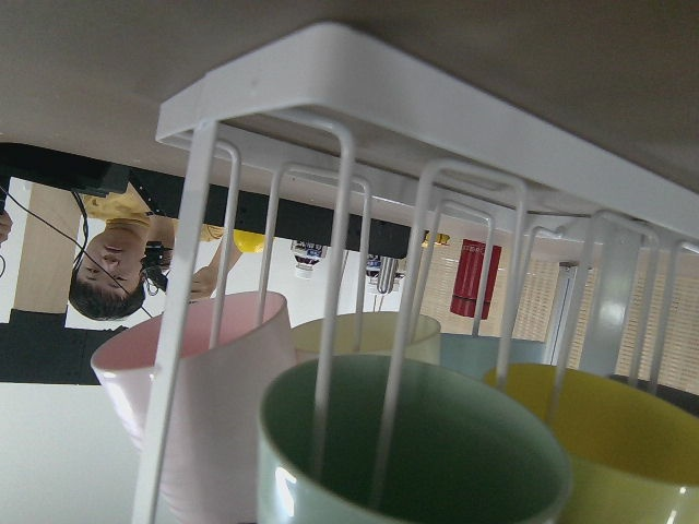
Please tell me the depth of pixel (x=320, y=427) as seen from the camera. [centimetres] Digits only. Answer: 14.5
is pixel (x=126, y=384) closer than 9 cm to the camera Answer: no
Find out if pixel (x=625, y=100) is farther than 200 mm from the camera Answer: no
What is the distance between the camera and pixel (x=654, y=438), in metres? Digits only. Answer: 0.164
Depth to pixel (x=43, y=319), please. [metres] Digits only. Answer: 1.043
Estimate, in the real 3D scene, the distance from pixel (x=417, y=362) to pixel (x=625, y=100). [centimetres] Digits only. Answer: 9.9
